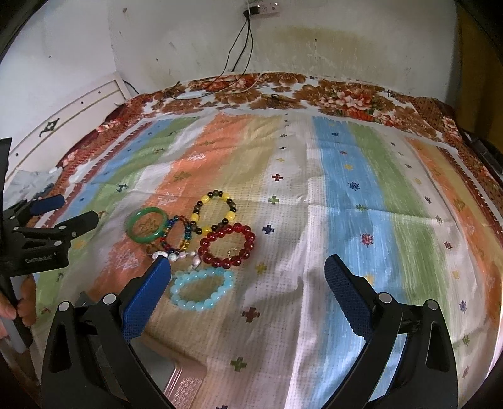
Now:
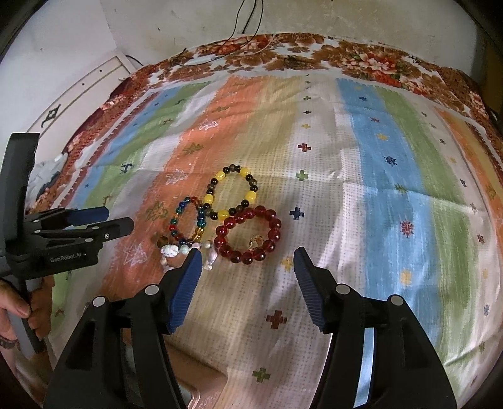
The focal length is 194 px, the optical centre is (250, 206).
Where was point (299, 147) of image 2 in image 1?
[273, 177]
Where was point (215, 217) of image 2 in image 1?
[200, 232]
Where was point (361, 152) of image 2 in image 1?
[326, 180]
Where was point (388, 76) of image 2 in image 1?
[362, 112]
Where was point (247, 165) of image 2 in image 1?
[228, 191]
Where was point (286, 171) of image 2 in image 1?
[260, 197]
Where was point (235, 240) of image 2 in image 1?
[216, 250]
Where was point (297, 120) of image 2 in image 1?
[274, 155]
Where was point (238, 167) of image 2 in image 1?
[220, 193]
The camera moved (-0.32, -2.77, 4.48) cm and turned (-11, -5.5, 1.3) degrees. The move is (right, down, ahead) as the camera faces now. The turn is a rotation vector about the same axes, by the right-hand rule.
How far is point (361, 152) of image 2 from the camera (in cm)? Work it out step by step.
Same point in image 1: (326, 180)
Lens distortion: too large to triangulate
Depth: about 24.8 cm
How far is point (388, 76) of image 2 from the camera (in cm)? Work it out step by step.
Same point in image 1: (362, 112)
Lens distortion: too large to triangulate
Depth: about 41.4 cm
